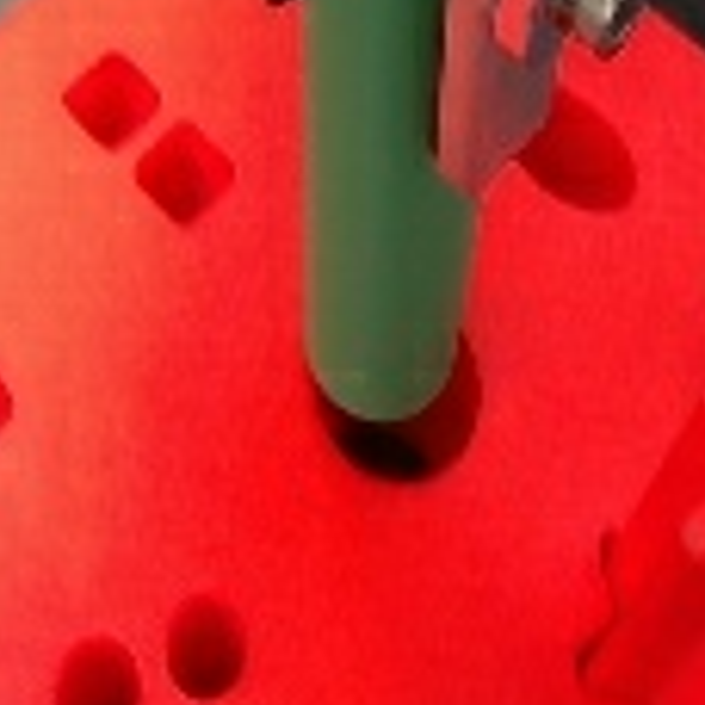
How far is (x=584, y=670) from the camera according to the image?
0.187m

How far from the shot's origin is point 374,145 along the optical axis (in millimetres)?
143

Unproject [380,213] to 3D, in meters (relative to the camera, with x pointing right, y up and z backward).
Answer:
(0.004, 0.017, -0.152)

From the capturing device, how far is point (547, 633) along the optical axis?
190 mm

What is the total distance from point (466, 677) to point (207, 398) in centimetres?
6.6

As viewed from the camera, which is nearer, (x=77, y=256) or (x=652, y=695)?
(x=652, y=695)

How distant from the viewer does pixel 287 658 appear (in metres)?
0.184

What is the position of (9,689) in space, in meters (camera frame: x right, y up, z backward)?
(-0.061, -0.045, -0.176)

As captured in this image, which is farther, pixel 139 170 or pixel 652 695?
pixel 139 170

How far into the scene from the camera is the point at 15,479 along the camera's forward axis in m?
0.191

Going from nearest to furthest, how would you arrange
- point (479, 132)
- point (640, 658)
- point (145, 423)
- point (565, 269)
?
point (479, 132)
point (640, 658)
point (145, 423)
point (565, 269)

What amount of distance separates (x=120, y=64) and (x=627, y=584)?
0.149 m

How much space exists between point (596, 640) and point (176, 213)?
4.92 inches

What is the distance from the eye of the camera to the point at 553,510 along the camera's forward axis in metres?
0.200

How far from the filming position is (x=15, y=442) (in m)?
0.194

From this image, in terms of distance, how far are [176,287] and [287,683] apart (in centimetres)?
6.9

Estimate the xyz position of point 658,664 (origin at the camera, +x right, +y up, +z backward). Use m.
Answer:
(0.053, -0.040, -0.171)

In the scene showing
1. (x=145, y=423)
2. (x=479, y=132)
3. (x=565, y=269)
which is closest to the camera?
(x=479, y=132)

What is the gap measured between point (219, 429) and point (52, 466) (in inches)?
1.31

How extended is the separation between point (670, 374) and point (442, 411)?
0.167 feet

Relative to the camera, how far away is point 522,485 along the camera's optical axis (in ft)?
0.662

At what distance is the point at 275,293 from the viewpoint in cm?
21.4

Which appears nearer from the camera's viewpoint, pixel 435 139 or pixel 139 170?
pixel 435 139
